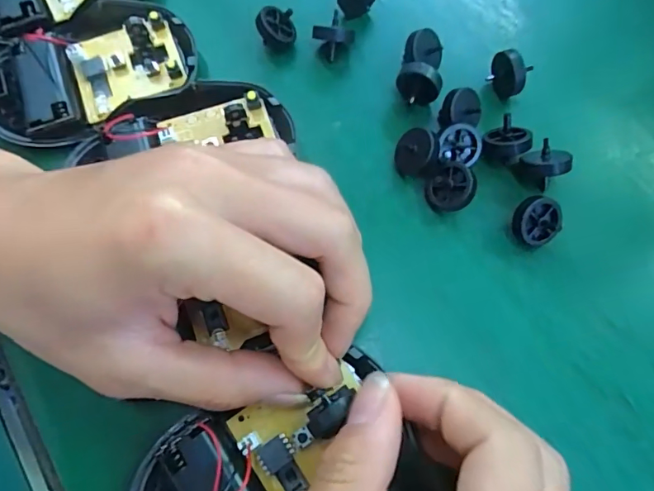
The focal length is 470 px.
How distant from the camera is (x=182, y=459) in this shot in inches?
6.20

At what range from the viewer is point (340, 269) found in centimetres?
14.8

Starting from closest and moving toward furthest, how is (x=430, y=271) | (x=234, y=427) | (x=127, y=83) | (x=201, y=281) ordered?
(x=201, y=281) < (x=234, y=427) < (x=430, y=271) < (x=127, y=83)

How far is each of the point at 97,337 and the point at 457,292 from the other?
0.427 ft

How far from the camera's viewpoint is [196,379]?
14.2 cm

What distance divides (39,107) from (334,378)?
16.8 centimetres

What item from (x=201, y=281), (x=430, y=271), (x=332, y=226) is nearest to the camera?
(x=201, y=281)

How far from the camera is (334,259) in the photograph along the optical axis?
5.72 inches

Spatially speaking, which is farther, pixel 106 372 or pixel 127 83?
pixel 127 83

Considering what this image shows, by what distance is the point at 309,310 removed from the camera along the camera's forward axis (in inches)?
5.10

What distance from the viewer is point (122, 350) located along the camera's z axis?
0.133 metres

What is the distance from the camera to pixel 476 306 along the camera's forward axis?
188mm

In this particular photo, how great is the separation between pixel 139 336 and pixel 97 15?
16.9cm

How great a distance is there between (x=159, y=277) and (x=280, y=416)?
7.9 cm

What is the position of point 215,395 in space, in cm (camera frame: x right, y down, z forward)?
(-3.4, 4.6, 14.4)

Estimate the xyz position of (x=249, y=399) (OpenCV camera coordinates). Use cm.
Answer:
(-2.5, 4.9, 15.0)

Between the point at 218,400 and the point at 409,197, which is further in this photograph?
the point at 409,197

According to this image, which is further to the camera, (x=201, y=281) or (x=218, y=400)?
(x=218, y=400)

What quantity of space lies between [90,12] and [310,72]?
0.106 meters

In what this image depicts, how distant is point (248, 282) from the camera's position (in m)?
0.122

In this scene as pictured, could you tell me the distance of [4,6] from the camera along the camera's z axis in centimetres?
21.8

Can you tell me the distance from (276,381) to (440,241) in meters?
0.089

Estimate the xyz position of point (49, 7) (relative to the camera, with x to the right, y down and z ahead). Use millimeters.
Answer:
(-132, -113, 224)
